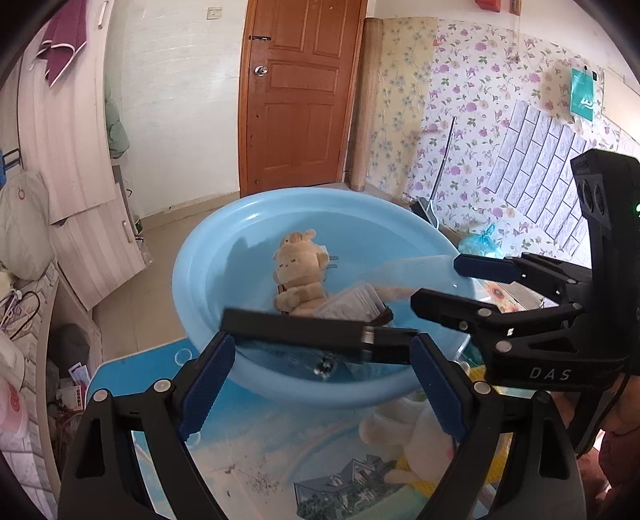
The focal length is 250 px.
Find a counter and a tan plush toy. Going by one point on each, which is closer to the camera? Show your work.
Counter: pixel (132, 371), depth ≈ 17.6 cm
Tan plush toy: pixel (298, 272), depth ≈ 21.5 cm
Depths: 17.6 < 21.5
Answer: counter
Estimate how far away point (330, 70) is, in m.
1.289
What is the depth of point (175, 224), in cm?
130.6
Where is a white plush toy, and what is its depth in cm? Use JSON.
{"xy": [408, 443], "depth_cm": 13.2}
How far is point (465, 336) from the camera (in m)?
0.136
